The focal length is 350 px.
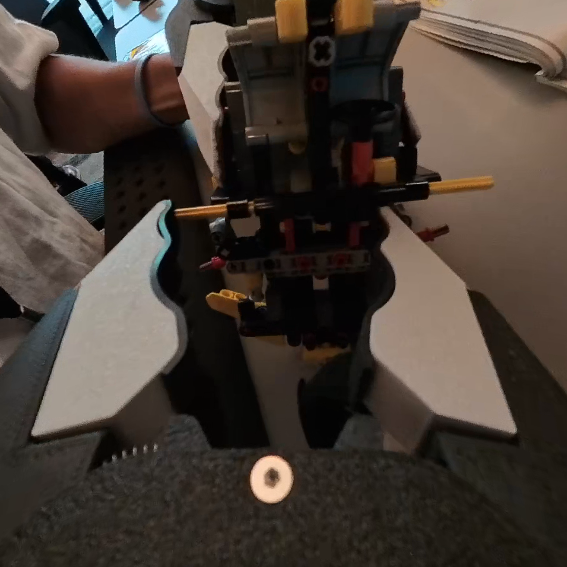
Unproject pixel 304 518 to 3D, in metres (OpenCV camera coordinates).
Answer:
(0.003, 0.030, 0.050)

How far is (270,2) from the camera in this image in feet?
0.317

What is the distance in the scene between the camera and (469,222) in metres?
0.202

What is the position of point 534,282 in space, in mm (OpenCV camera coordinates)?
(126, -3, 179)

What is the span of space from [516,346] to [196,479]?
68mm

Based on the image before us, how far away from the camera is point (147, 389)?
6.8 centimetres

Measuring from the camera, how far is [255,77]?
10.0cm

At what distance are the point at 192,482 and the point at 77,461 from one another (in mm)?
21

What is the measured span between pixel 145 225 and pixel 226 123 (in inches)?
2.09

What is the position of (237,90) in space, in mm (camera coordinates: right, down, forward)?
(-17, -69, 115)

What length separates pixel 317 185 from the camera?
11.5cm

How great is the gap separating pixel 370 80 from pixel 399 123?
2.0 cm

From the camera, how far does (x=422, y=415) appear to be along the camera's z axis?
0.217 ft

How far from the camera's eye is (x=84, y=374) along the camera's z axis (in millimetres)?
71

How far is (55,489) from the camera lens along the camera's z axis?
5.6cm

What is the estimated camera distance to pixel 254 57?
0.312 ft

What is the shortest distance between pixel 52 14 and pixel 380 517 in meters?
1.335
